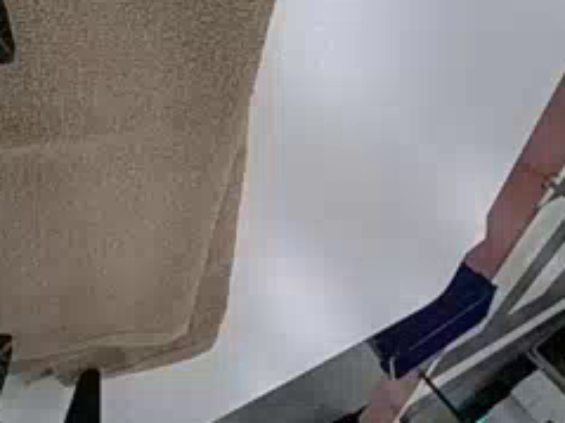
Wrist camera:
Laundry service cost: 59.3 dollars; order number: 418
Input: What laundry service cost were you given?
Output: 59.3 dollars
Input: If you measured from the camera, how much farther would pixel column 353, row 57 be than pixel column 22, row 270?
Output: 2.7 in
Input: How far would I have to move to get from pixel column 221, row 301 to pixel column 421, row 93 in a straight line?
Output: 9.4 in
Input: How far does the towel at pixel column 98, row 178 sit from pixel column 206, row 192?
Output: 2.8 in
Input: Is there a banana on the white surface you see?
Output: No, I don't see a banana there.
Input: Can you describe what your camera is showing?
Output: A brown, textured cloth that looks like a towel lies on a smooth white surface, with a dark blue object and some grey bars beyond the surface's edge.
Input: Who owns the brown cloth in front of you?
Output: I can't tell from the photo who owns it.
